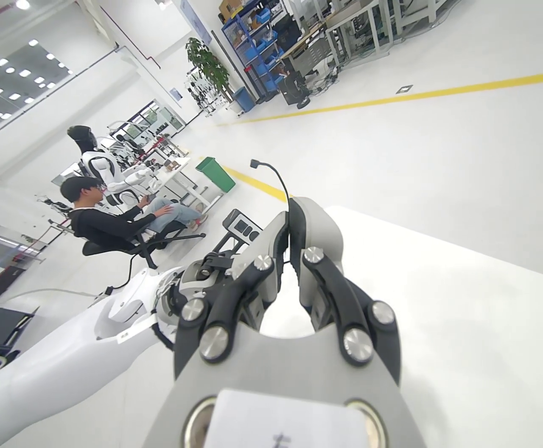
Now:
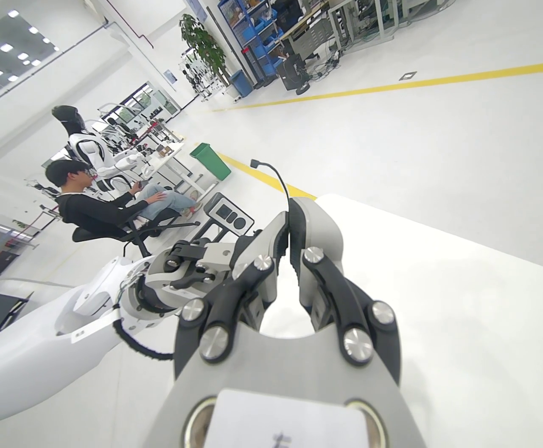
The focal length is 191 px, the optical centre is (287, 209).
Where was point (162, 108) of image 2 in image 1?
[167, 124]
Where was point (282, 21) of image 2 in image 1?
[282, 41]
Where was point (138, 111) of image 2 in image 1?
[144, 128]
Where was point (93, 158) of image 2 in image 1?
[104, 174]
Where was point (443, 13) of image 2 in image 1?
[436, 30]
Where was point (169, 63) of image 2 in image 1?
[175, 82]
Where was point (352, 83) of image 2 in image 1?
[351, 97]
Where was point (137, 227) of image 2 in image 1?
[145, 240]
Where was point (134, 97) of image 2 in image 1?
[141, 114]
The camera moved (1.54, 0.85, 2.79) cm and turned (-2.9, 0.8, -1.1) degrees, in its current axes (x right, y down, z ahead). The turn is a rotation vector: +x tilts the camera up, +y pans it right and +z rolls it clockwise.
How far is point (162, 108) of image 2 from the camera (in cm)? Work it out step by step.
In image 1: (167, 124)
Lens distortion: small
Without the rotation = (167, 124) rotated by (2.9, -0.8, 1.1) degrees = (162, 109)
Disparity in y = 109 - 108 = 1 px, too small to triangulate
Depth ≈ 538.0 cm
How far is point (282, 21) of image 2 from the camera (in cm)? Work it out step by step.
In image 1: (282, 41)
Lens distortion: small
Without the rotation = (282, 41) rotated by (2.9, -0.8, 1.1) degrees = (283, 23)
Disparity in y = 23 - 21 = 2 px, too small to triangulate
Depth ≈ 370.6 cm
